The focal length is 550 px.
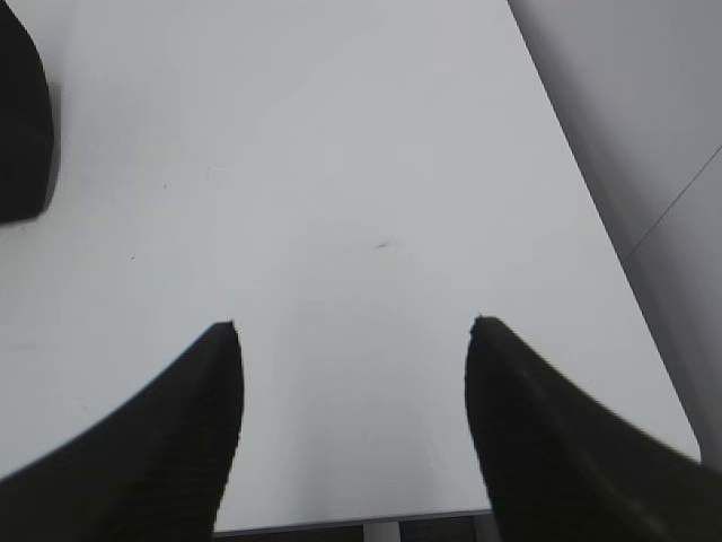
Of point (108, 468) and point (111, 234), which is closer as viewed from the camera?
point (108, 468)

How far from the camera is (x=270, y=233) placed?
37.7cm

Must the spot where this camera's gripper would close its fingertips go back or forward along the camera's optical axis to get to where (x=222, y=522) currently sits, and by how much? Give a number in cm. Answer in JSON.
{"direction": "forward", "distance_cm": 16.1}

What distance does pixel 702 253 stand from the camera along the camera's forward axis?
36.3cm

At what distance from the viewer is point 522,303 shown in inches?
14.11

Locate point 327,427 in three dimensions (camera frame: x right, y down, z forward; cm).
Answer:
(-2.0, 9.9, 31.0)

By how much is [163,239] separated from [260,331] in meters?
0.096

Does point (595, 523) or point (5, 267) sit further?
point (5, 267)

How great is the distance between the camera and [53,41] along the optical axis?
1.553 ft

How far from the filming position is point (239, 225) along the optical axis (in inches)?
14.93

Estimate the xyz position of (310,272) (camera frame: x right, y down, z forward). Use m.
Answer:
(-0.035, 0.015, 0.362)

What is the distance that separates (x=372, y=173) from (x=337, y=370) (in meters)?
0.155

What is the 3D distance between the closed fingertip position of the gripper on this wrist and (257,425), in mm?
208

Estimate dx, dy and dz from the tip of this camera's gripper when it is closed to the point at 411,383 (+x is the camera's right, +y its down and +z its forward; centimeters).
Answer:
(2.9, 5.3, 20.4)

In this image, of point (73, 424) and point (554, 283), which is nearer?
point (73, 424)

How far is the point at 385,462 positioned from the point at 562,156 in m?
0.268

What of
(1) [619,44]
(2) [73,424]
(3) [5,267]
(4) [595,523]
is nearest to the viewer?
(4) [595,523]

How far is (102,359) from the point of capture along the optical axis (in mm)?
324

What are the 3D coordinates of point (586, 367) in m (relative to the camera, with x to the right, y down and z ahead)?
(0.135, 0.071, 0.337)

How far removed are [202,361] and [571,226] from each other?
348mm

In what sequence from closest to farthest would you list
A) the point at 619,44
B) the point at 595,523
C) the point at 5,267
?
the point at 595,523 → the point at 5,267 → the point at 619,44

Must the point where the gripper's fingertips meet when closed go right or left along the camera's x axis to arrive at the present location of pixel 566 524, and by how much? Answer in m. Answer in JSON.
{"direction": "right", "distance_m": 0.028}

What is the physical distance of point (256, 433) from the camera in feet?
1.004

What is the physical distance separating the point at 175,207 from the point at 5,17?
16.6 cm

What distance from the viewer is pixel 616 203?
0.441 m

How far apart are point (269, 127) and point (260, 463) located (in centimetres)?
24.8

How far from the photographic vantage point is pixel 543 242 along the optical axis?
385 millimetres
